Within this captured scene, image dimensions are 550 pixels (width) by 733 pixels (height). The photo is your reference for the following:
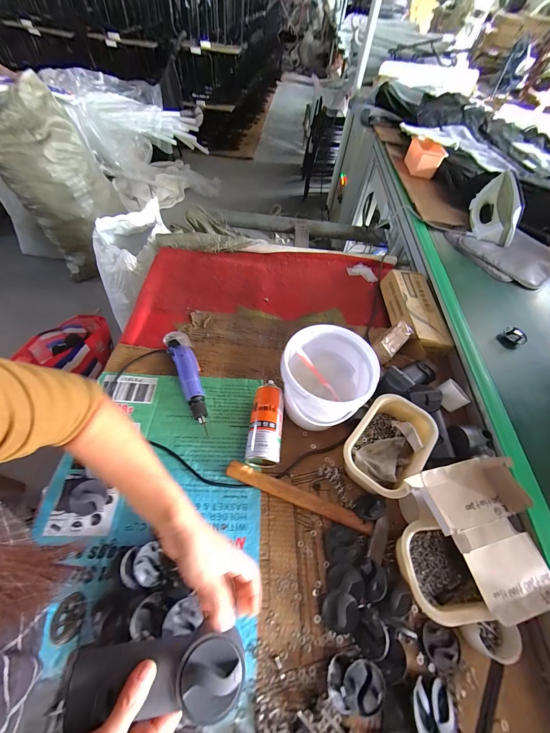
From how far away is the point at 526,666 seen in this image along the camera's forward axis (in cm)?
42.6

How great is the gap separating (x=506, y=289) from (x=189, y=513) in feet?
3.43

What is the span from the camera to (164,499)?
0.31 metres

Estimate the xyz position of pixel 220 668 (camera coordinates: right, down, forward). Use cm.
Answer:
(-5.4, 29.9, 26.8)

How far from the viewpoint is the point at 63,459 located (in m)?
0.51

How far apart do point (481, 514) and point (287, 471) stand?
0.34m

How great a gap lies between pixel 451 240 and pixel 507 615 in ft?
3.50

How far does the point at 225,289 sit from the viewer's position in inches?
33.82

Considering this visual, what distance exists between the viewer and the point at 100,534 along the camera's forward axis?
0.47 metres

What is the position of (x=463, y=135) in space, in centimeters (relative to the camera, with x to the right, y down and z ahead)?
(98.3, -120.1, 141.5)

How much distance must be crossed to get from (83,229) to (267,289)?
1490mm

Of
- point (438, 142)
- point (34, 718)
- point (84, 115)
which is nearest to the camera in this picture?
point (34, 718)

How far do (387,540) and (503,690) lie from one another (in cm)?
24.5

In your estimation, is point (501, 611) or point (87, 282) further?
point (87, 282)

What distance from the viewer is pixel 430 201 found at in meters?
1.20

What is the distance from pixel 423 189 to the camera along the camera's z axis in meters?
1.26

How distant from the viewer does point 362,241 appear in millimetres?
1163

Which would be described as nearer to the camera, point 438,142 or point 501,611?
point 501,611

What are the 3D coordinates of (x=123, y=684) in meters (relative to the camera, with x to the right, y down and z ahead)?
(-0.140, 0.295, 0.252)

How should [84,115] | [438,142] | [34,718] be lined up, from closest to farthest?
[34,718] → [438,142] → [84,115]

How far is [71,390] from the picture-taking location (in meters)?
0.29

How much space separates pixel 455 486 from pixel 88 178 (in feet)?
7.29

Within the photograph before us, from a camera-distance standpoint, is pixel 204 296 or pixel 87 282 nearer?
pixel 204 296
